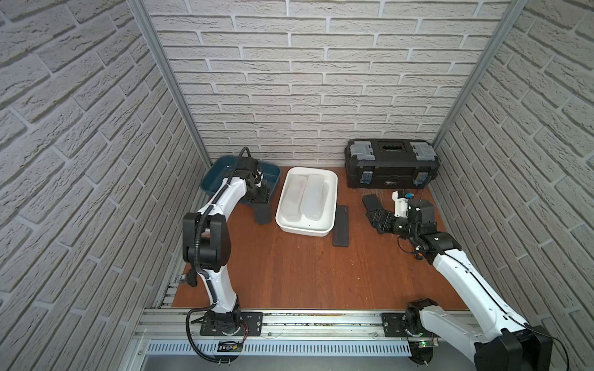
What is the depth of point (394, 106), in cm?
100.8
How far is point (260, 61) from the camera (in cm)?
85.7
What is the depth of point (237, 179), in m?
0.661
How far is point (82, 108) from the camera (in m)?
0.542
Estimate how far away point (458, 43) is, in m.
0.807
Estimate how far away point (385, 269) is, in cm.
88.8
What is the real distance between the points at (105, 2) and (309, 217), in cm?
94.1
